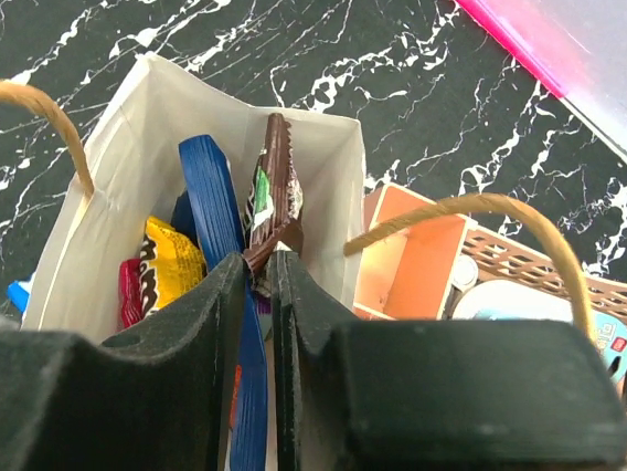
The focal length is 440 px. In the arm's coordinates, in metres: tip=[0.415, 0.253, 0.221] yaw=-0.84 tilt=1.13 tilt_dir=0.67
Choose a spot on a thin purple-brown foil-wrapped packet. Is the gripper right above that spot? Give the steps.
Thin purple-brown foil-wrapped packet: at (273, 213)
Going straight down, the gripper lands at: (257, 259)
Error right in the image ≈ 0.006 m
Error up in the image ≈ 0.015 m
Image right, in the arm's axes = (cos(yaw), sin(yaw)) = (cos(-0.84), sin(-0.84)) = (0.667, -0.745)
Image up, in the arm's axes = (-sin(yaw), cos(yaw)) = (0.745, 0.667)
Move = error right * image right + error up * image up = 0.006 * (0.667, -0.745) + 0.015 * (0.745, 0.667) = (0.015, 0.006) m
Goal = tip + move = (0.415, 0.253) + (0.015, 0.006) = (0.430, 0.259) m
Distance to move = sqrt(0.015^2 + 0.006^2) = 0.016 m
Lined up (within 0.02 m)? 0.016 < 0.02, so yes
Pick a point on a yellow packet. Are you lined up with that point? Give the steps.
Yellow packet: at (172, 267)
Going straight down, the gripper lands at: (257, 259)
Error right in the image ≈ -0.037 m
Error up in the image ≈ 0.007 m
Image right, in the arm's axes = (cos(yaw), sin(yaw)) = (cos(-0.84), sin(-0.84)) = (0.667, -0.745)
Image up, in the arm's axes = (-sin(yaw), cos(yaw)) = (0.745, 0.667)
Move = error right * image right + error up * image up = -0.037 * (0.667, -0.745) + 0.007 * (0.745, 0.667) = (-0.019, 0.032) m
Goal = tip + move = (0.415, 0.253) + (-0.019, 0.032) = (0.396, 0.285) m
Distance to move = sqrt((-0.019)^2 + 0.032^2) = 0.037 m
Lined up (within 0.02 m)? 0.037 >= 0.02, so no
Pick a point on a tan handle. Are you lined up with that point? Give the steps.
Tan handle: at (381, 230)
Going straight down, the gripper lands at: (257, 259)
Error right in the image ≈ 0.039 m
Error up in the image ≈ 0.007 m
Image right, in the arm's axes = (cos(yaw), sin(yaw)) = (cos(-0.84), sin(-0.84)) = (0.667, -0.745)
Image up, in the arm's axes = (-sin(yaw), cos(yaw)) = (0.745, 0.667)
Move = error right * image right + error up * image up = 0.039 * (0.667, -0.745) + 0.007 * (0.745, 0.667) = (0.031, -0.024) m
Goal = tip + move = (0.415, 0.253) + (0.031, -0.024) = (0.446, 0.229) m
Distance to move = sqrt(0.031^2 + (-0.024)^2) = 0.039 m
Lined up (within 0.02 m)? 0.039 >= 0.02, so no
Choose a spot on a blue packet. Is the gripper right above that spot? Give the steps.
Blue packet: at (206, 173)
Going straight down, the gripper lands at: (257, 259)
Error right in the image ≈ -0.019 m
Error up in the image ≈ 0.039 m
Image right, in the arm's axes = (cos(yaw), sin(yaw)) = (cos(-0.84), sin(-0.84)) = (0.667, -0.745)
Image up, in the arm's axes = (-sin(yaw), cos(yaw)) = (0.745, 0.667)
Move = error right * image right + error up * image up = -0.019 * (0.667, -0.745) + 0.039 * (0.745, 0.667) = (0.016, 0.040) m
Goal = tip + move = (0.415, 0.253) + (0.016, 0.040) = (0.431, 0.293) m
Distance to move = sqrt(0.016^2 + 0.040^2) = 0.043 m
Lined up (within 0.02 m)? 0.043 >= 0.02, so no
